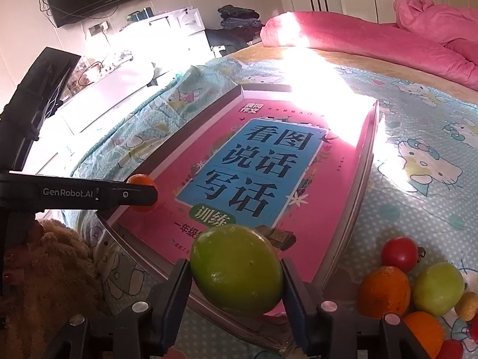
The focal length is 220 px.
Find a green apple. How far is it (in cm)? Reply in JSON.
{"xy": [235, 275], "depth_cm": 9.3}
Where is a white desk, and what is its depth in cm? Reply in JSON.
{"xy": [122, 97], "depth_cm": 99.7}
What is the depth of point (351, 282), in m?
0.14
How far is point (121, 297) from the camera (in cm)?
18.6
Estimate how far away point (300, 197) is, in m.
0.19
